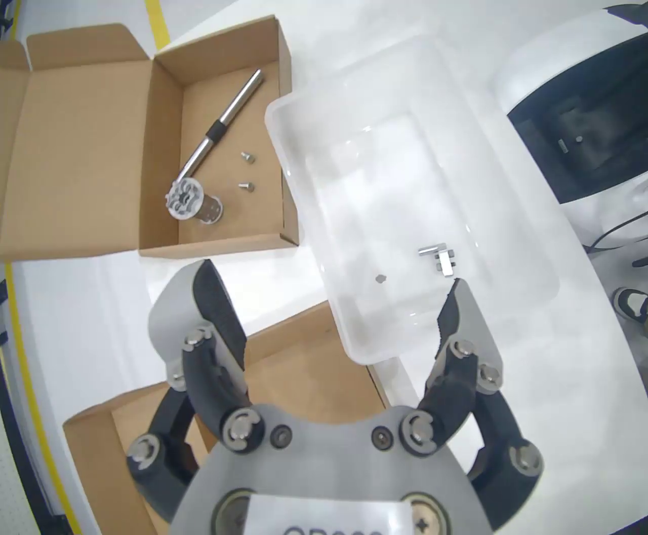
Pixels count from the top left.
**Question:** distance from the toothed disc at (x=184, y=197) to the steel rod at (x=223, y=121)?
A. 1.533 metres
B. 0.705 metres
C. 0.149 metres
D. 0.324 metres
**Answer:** C

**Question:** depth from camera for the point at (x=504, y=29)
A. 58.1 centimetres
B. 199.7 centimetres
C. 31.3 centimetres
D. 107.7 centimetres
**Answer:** C

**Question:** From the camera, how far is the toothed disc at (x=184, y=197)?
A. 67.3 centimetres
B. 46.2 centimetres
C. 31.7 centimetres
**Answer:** C

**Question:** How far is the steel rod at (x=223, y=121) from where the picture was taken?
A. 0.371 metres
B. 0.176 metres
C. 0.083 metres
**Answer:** A

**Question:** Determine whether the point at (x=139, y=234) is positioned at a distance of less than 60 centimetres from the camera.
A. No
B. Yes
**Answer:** B

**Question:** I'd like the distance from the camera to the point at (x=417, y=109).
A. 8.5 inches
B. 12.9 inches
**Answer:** B

